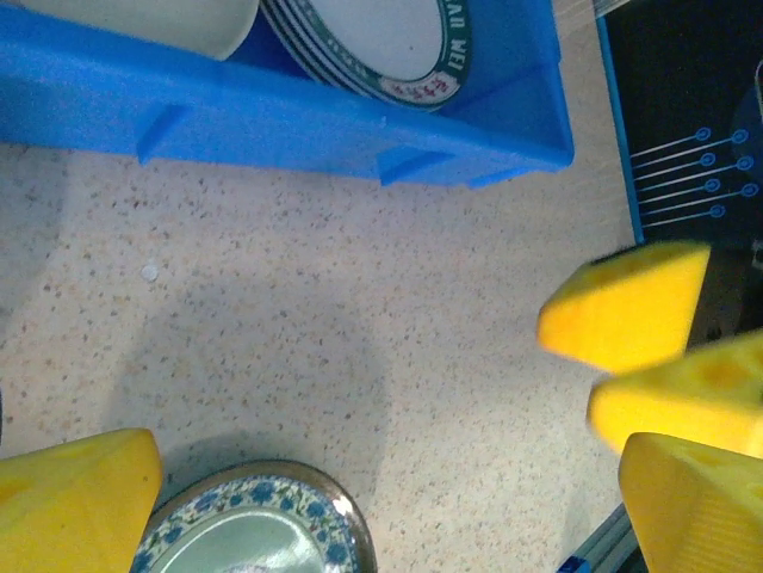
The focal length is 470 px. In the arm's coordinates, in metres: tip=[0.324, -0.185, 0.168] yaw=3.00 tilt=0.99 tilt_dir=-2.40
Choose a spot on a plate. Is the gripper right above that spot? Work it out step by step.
Plate: pixel (260, 516)
Where the gripper would land: (145, 421)
Offset right in the image ≈ 0.057 m
Offset up in the image ≈ -0.046 m
Image right, in the arm's axes = (cos(yaw), sin(yaw)) = (cos(3.00), sin(3.00)) = (-0.990, 0.141)
Image up, in the arm's axes = (-sin(yaw), cos(yaw)) = (-0.141, -0.990)
Move = offset right × image right + offset up × image up = 0.057 × (-0.990, 0.141) + (-0.046) × (-0.141, -0.990) = (-0.050, 0.054) m
Target = tip + move = (0.324, -0.185) + (-0.050, 0.054) = (0.274, -0.131) m
Distance to move = √((-0.050)² + 0.054²) = 0.074 m
Lined up (within 0.02 m)? 0.074 ≥ 0.02, so no
